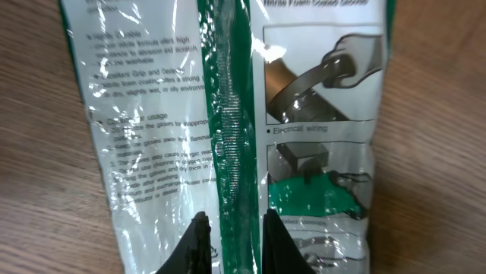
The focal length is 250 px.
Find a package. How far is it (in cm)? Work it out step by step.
Pixel: (230, 84)
Opposite edges: (92, 136), (371, 136)
Size in the image = 371 - 92 = 279 px
True size: about 12.2 cm
Distance = focal length * true size / size in the image = 250 * 12.2 / 279 = 10.9 cm
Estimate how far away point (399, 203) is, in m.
0.140
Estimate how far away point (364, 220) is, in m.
0.121
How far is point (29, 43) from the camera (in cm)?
10.7
